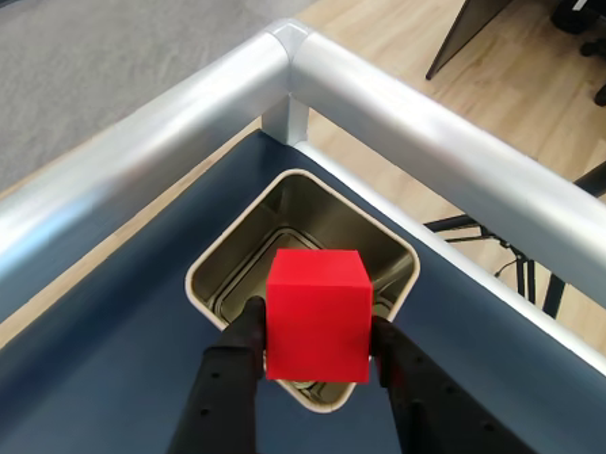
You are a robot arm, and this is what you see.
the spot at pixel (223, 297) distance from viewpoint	7.3 inches
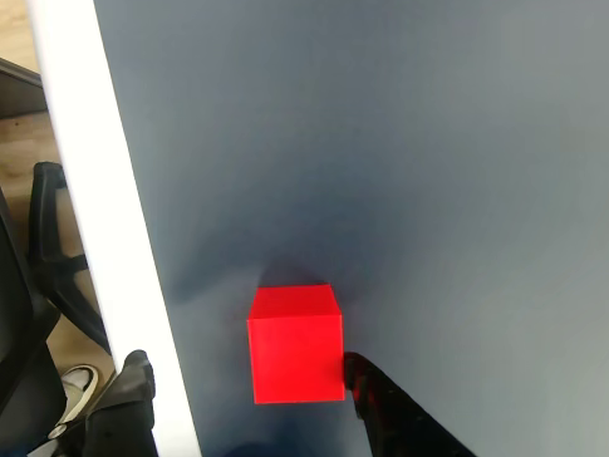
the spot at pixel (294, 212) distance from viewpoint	5.3 inches
